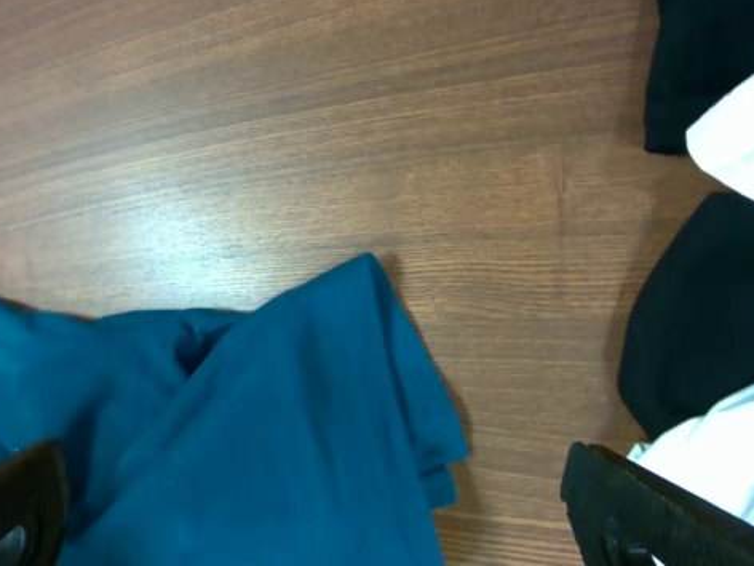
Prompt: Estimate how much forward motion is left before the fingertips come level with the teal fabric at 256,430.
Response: 19.1 centimetres more.

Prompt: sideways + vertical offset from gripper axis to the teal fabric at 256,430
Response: The in-plane displacement from the gripper axis to the teal fabric at 256,430 amounts to 4.7 centimetres left and 15.8 centimetres down.

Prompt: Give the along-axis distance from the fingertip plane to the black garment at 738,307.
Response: Still 14.1 centimetres.

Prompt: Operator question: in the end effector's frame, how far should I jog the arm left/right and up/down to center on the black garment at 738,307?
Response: The gripper should go 19.1 centimetres right and 4.1 centimetres down.

